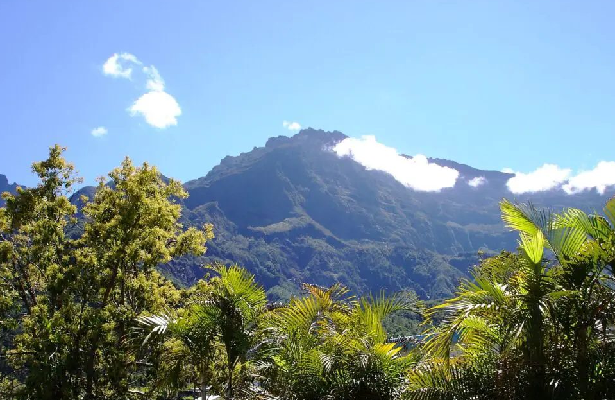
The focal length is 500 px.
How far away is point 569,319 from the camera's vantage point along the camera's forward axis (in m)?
4.22

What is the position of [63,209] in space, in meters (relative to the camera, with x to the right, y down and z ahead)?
(-5.98, 0.24, 12.41)

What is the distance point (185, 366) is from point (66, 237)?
760 centimetres

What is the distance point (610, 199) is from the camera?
15.3 ft

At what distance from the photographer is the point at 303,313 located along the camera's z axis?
6415mm

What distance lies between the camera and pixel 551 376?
4.10 m

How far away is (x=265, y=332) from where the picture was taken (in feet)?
20.7

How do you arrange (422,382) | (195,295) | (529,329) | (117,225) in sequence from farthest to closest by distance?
1. (117,225)
2. (195,295)
3. (422,382)
4. (529,329)

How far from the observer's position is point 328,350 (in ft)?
18.8

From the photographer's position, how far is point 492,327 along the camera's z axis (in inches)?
175

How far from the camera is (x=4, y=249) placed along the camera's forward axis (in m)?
11.7

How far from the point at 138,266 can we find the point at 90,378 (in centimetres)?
361

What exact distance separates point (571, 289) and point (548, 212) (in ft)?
2.95

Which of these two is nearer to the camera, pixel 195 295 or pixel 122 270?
pixel 195 295

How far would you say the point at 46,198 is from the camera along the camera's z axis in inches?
492

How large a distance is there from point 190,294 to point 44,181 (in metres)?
4.63

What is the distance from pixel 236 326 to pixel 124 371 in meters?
6.01

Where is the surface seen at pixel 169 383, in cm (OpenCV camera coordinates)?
(-182, 242, 668)

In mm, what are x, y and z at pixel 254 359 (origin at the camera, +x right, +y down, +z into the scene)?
(-671, 2032, 6452)

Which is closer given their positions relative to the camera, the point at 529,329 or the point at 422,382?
the point at 529,329

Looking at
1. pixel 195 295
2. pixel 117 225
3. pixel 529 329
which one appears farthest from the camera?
pixel 117 225

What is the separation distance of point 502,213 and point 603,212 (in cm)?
97
